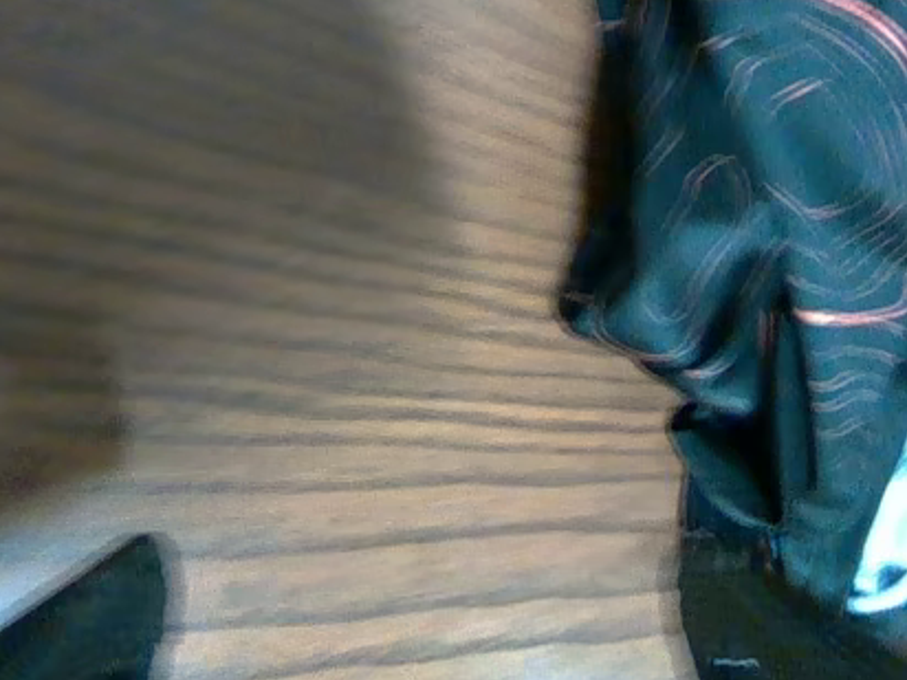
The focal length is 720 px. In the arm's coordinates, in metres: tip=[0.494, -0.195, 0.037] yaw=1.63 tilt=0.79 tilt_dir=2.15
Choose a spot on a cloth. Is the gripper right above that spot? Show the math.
Cloth: pixel (793, 86)
Spot straight below the gripper: (256, 485)
Gap right in the image ≈ 0.131 m
Gap up in the image ≈ 0.084 m
Image right, in the arm's axes = (cos(yaw), sin(yaw)) = (cos(1.63), sin(1.63)) = (-0.059, 0.998)
Image up, in the arm's axes = (-sin(yaw), cos(yaw)) = (-0.998, -0.059)
Move = gap right * image right + gap up * image up = 0.131 * (-0.059, 0.998) + 0.084 * (-0.998, -0.059) = (-0.092, 0.126) m
Target = tip + move = (0.494, -0.195) + (-0.092, 0.126) = (0.402, -0.069) m
Distance to move = sqrt((-0.092)^2 + 0.126^2) = 0.156 m
Lined up (within 0.02 m)? 0.156 >= 0.02, so no
